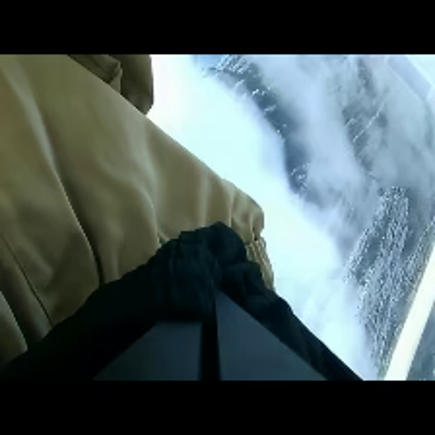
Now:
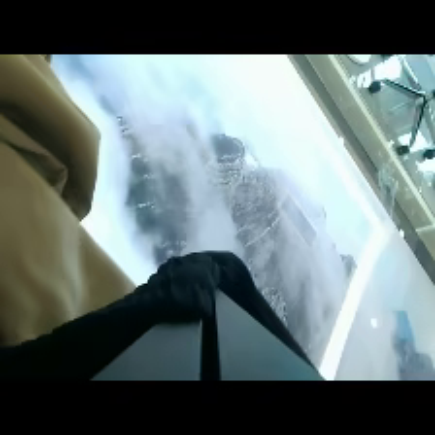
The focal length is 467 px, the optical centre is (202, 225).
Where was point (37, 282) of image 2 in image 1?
[112, 181]
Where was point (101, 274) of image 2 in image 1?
[175, 164]
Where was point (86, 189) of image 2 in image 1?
[146, 79]
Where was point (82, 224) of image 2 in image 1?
[148, 117]
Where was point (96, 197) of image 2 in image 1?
[157, 86]
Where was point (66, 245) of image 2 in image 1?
[135, 141]
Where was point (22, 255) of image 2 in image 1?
[93, 158]
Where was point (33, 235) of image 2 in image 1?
[100, 137]
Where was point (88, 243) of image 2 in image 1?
[157, 135]
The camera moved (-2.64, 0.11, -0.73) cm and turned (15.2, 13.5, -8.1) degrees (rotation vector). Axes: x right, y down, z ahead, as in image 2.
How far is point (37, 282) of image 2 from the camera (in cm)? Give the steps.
In image 1: (112, 181)
Lens distortion: small
Without the rotation = (112, 181) rotated by (-15.2, -13.5, 8.1) degrees = (-12, 286)
Shift in x = -12 - 37 = -49 px
Pixels from centre = -12 - 202 = -214 px
Depth = (focal length * move right - pixels from centre * move ahead) / shift = (467 * (-2.64) - (-214) * (-0.73)) / (-49) = (-1232.88 - 156.22) / (-49) = -1389.1 / (-49) = 28.3 cm
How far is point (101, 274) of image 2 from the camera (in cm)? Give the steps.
In image 1: (175, 164)
Lens distortion: small
Without the rotation = (175, 164) rotated by (-15.2, -13.5, 8.1) degrees = (61, 277)
Shift in x = 61 - 101 = -40 px
Pixels from centre = 61 - 202 = -141 px
Depth = (focal length * move right - pixels from centre * move ahead) / shift = (467 * (-2.64) - (-141) * (-0.73)) / (-40) = (-1232.88 - 102.93) / (-40) = -1335.81 / (-40) = 33.4 cm
